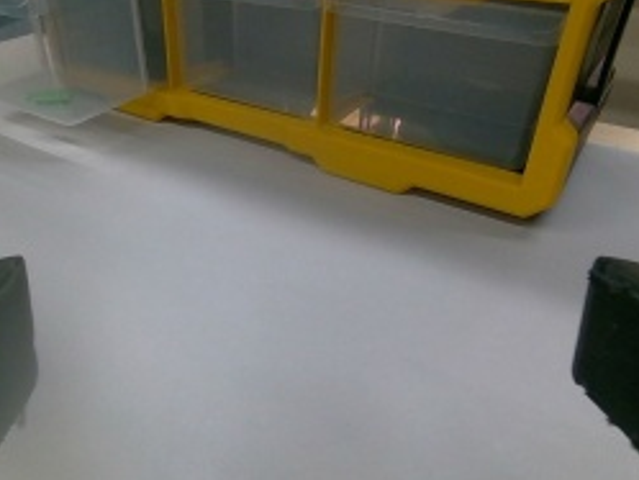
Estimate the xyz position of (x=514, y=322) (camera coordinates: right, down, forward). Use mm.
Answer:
(78, 33, 237)

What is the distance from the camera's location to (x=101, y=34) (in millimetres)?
321

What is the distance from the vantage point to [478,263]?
0.887 ft

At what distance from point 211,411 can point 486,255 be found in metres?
0.15

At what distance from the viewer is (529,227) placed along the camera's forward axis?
0.980ft

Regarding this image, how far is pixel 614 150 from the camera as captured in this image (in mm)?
383

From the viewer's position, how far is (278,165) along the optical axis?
34.4cm

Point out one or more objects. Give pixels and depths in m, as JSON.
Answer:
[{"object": "plain counter", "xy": [250, 317], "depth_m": 0.228}, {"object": "organiser", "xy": [427, 150], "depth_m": 0.313}, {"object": "drawer", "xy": [50, 39], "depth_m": 0.294}]

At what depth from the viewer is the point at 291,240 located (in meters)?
0.28

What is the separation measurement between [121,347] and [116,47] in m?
0.21

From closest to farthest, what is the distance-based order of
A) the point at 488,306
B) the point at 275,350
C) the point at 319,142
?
the point at 275,350 → the point at 488,306 → the point at 319,142

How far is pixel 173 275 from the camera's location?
0.25 metres

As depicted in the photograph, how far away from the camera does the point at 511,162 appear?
0.29m

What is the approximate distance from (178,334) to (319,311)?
0.193 feet

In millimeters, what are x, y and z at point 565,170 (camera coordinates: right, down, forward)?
(120, -34, 290)

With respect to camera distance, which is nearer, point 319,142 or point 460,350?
point 460,350

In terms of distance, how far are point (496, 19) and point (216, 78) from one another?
7.14 inches

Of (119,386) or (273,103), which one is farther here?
(273,103)
